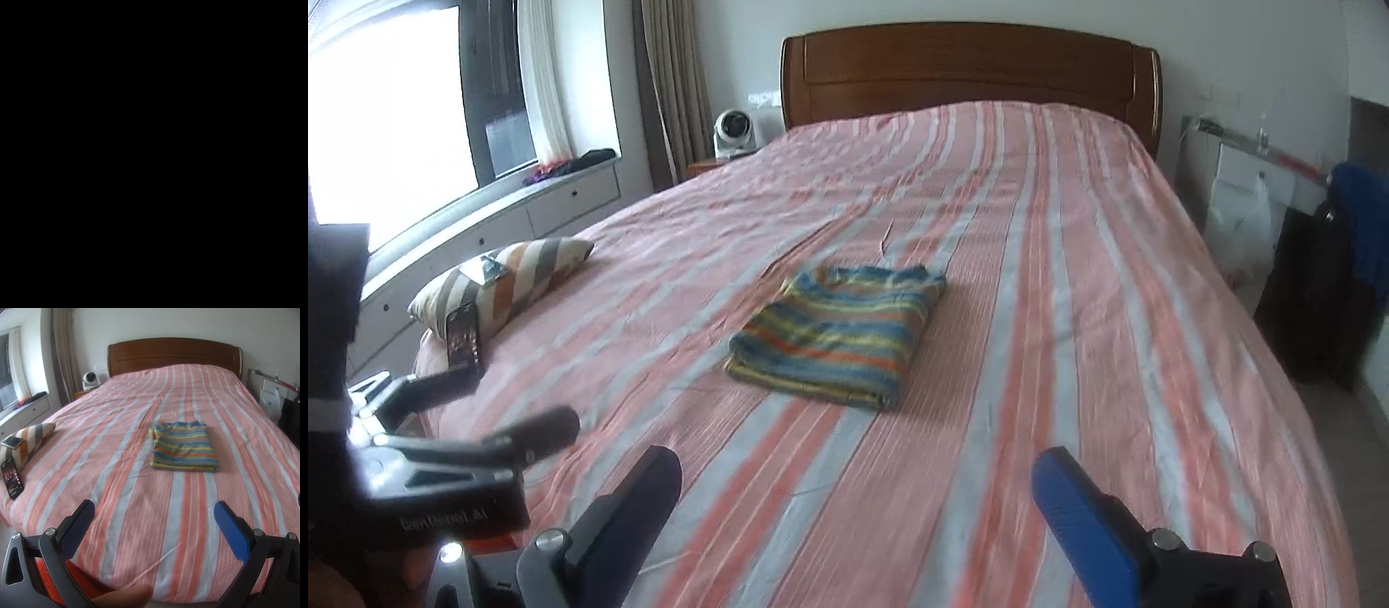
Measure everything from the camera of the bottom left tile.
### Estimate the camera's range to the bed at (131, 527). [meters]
0.247 m.

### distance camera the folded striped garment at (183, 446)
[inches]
15.9 in.

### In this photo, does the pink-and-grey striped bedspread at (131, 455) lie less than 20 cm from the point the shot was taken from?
No.

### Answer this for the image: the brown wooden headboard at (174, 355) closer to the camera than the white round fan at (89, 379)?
Yes.

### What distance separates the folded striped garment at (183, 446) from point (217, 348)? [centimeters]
171.0 cm.

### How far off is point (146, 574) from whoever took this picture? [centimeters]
17.9 cm.

